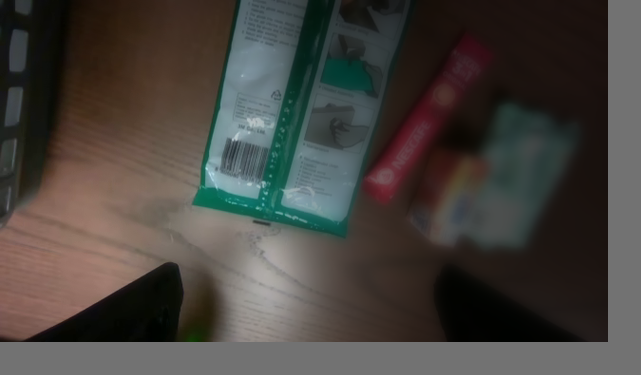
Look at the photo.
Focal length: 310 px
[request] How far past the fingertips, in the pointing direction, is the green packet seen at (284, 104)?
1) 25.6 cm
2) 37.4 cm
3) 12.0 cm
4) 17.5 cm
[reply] 4
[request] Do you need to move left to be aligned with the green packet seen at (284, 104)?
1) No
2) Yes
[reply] 2
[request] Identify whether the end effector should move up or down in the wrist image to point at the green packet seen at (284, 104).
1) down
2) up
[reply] 2
